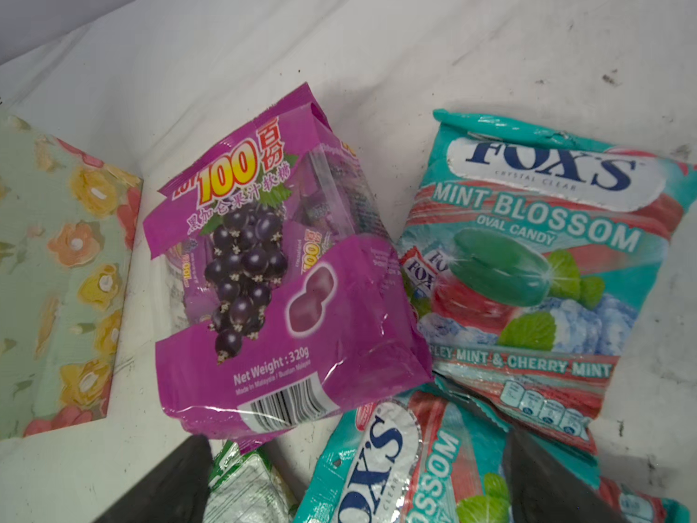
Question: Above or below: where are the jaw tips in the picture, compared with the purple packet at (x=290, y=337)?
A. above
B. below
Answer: B. below

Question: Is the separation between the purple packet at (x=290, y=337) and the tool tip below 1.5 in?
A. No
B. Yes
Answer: A. No

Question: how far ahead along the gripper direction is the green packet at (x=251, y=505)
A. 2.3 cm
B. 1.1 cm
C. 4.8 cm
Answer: C. 4.8 cm

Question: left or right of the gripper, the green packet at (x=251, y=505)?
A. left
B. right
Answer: A. left

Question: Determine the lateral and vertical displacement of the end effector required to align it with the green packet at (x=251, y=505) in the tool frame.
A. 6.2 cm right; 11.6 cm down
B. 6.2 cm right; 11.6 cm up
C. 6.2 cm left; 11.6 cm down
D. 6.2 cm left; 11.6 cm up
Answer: C. 6.2 cm left; 11.6 cm down

